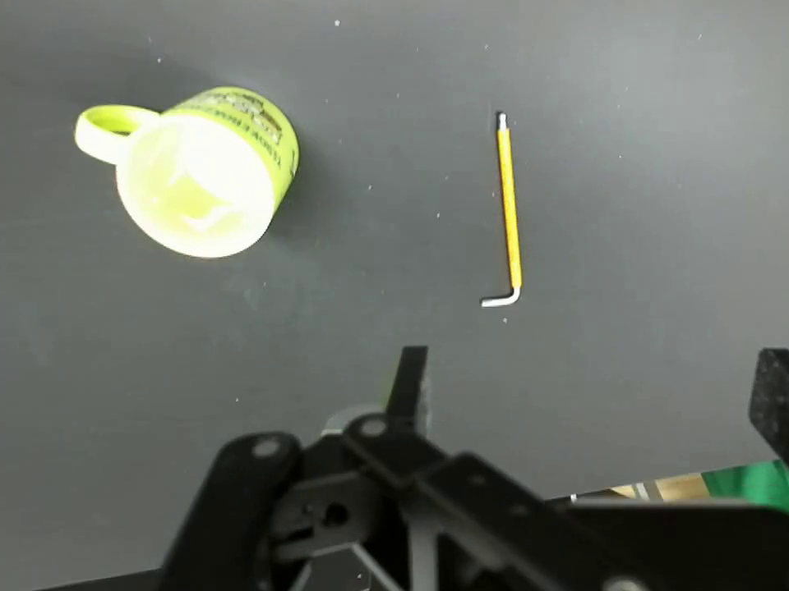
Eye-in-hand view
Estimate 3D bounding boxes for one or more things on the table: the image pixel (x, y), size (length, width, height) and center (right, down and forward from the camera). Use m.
- yellow mug: [206, 176]; [0.110, 0.089, 0.096]; [-0.120, -0.085, 0.413] m

